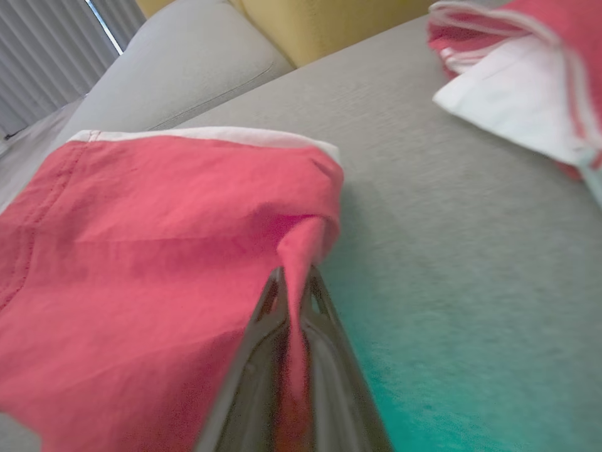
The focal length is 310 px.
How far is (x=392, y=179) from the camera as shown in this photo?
167 millimetres

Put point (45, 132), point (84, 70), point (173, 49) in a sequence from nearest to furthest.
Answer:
1. point (173, 49)
2. point (45, 132)
3. point (84, 70)

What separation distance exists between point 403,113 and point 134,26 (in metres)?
3.73

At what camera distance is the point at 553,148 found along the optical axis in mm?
132

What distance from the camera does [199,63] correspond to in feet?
1.99

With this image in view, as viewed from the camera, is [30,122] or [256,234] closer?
[256,234]

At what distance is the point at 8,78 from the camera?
115.98 inches

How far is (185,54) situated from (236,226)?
72.3cm

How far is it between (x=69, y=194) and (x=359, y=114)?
0.18m

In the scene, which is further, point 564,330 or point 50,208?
point 50,208

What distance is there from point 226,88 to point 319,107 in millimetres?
348

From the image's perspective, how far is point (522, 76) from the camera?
159mm

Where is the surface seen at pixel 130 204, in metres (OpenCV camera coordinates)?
(-0.071, -0.009, 0.127)

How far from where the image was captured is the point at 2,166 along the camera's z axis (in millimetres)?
2374

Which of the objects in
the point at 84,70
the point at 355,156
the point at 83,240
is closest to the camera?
the point at 83,240

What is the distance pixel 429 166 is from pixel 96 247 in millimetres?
160

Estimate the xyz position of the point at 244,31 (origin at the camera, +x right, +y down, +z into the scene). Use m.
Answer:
(-0.131, -0.452, 0.744)

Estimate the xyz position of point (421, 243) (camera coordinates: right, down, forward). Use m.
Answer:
(0.053, 0.008, 0.137)

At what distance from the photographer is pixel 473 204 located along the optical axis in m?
0.14

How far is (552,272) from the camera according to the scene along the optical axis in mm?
114

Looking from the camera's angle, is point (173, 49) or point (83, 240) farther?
point (173, 49)

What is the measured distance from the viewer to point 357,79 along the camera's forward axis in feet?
0.87
